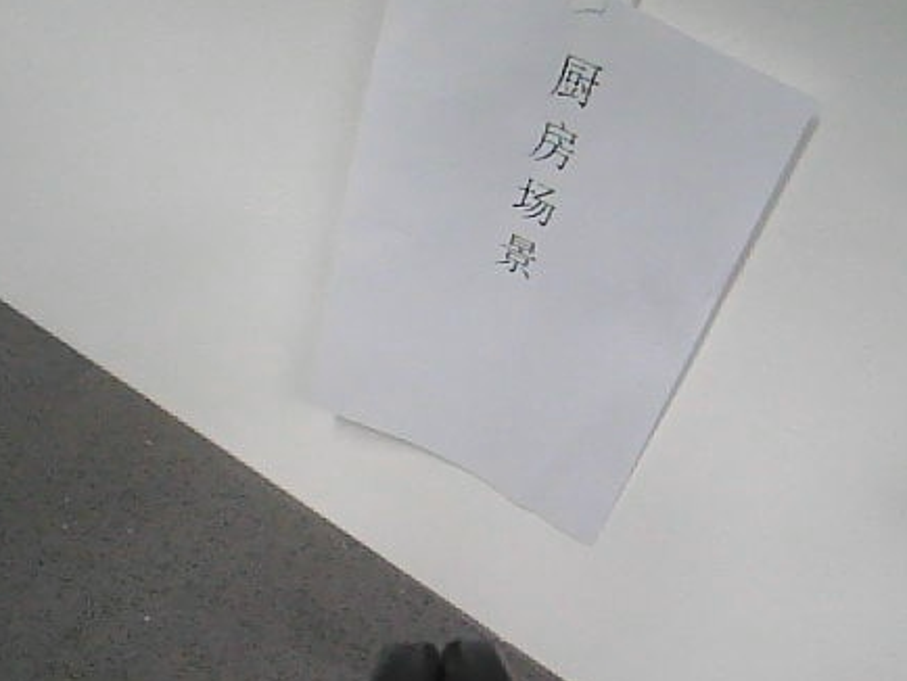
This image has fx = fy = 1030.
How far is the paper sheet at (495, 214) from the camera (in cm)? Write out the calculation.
True span ≈ 21.3 cm
Opposite edges: (357, 144), (707, 323)
Apparent span = √((707 - 357)² + (323 - 144)²) = 393 px
Depth = focal length × true span / apparent span = 1030 × 21.3 / 393 = 55.8 cm
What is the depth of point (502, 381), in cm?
61.0
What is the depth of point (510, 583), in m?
0.69
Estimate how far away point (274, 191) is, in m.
0.65
